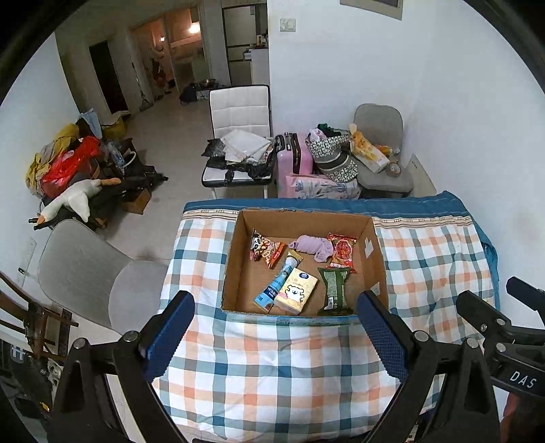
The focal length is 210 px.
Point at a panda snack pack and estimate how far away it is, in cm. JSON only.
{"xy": [264, 248], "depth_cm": 49.6}
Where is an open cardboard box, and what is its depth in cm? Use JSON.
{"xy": [234, 251], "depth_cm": 46.4}
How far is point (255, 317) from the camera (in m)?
0.38
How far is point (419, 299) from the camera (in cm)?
45.1
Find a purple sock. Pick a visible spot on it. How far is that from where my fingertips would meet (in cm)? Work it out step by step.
Where the fingertips would meet: at (274, 286), depth ≈ 13.1 cm
Purple sock: at (311, 246), depth ≈ 51.7 cm
Forward = object depth - fingertip depth = 51.7 - 13.1 = 38.6 cm
Right of the fingertips ≈ 9.3 cm
Down from the fingertips ≈ 0.2 cm
Total distance = sqrt(forward^2 + right^2 + down^2) = sqrt(38.6^2 + 9.3^2 + 0.2^2) = 39.7 cm
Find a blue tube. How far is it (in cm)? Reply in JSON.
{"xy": [276, 284], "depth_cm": 46.6}
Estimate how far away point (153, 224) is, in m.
1.51
